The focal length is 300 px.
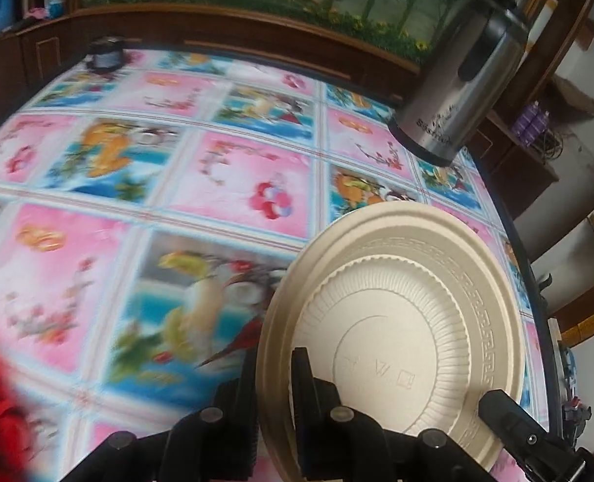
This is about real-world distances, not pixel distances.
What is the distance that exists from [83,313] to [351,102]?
48.7 centimetres

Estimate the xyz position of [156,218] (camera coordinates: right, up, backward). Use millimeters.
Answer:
(-113, 20, -227)

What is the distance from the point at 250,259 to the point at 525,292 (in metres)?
0.389

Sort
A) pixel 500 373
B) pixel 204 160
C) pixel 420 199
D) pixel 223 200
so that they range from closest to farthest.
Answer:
1. pixel 500 373
2. pixel 223 200
3. pixel 204 160
4. pixel 420 199

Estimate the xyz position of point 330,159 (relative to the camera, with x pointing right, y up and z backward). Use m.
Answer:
(0.040, 0.097, -0.347)

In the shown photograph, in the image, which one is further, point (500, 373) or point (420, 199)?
point (420, 199)

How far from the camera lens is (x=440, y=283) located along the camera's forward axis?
0.153 metres

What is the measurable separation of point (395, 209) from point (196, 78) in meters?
0.399

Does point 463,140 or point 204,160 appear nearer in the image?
point 204,160

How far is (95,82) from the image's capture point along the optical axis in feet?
1.106

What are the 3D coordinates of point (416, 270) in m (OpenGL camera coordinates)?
(0.065, -0.015, -0.154)

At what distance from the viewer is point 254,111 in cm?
36.8

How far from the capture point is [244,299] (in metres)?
0.209

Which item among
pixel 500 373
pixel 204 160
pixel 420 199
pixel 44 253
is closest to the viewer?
pixel 500 373

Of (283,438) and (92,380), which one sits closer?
(283,438)

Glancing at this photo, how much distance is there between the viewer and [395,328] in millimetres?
153

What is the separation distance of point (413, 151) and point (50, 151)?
1.599 feet

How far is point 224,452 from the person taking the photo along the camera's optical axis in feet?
0.198

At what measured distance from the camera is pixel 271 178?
29.4 cm

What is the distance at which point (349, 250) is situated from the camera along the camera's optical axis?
0.131m

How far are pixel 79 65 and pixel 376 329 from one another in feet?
1.988

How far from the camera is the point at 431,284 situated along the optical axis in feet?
0.508

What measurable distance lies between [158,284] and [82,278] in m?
0.060
